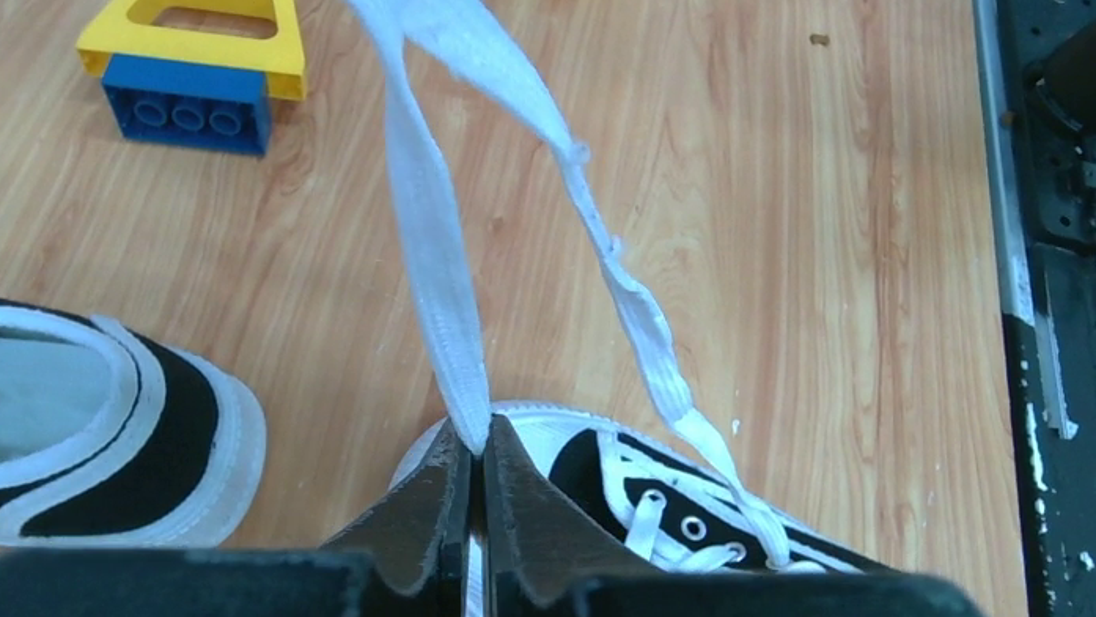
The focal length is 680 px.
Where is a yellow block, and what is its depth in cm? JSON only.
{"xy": [142, 0], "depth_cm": 31.0}
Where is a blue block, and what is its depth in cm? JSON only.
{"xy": [183, 104], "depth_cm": 29.1}
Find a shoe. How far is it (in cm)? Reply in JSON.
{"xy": [16, 427], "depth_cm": 22.7}
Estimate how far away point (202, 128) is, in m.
0.31
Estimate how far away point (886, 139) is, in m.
0.38
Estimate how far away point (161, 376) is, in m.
0.20
